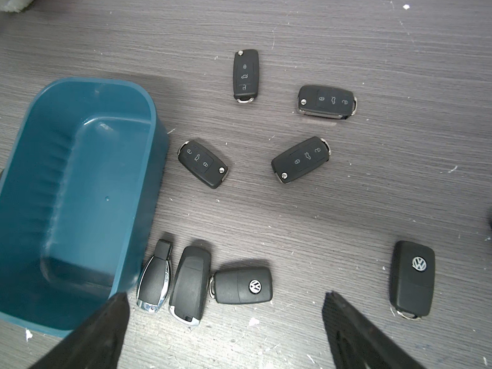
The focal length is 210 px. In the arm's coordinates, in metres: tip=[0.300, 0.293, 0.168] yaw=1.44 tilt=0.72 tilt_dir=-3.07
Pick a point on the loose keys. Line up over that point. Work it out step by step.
Loose keys: at (242, 285)
Where the gripper would land: (257, 263)
Gap right in the picture ≈ -0.015 m
Gap up in the picture ≈ -0.020 m
Picture right, in the arm's axes = (cos(yaw), sin(yaw)) = (cos(1.44), sin(1.44)) = (0.130, 0.991)
Picture up, in the arm's axes = (-sin(yaw), cos(yaw)) = (-0.991, 0.130)
Move = gap right × picture right + gap up × picture up = -0.015 × (0.130, 0.991) + (-0.020) × (-0.991, 0.130) = (0.018, -0.017) m
New position = tip + move = (0.300, 0.293) + (0.018, -0.017) = (0.318, 0.276) m
Length of the move = √(0.018² + (-0.017)²) = 0.025 m
Lined up to begin with (within 0.02 m)? 0.025 ≥ 0.02, so no
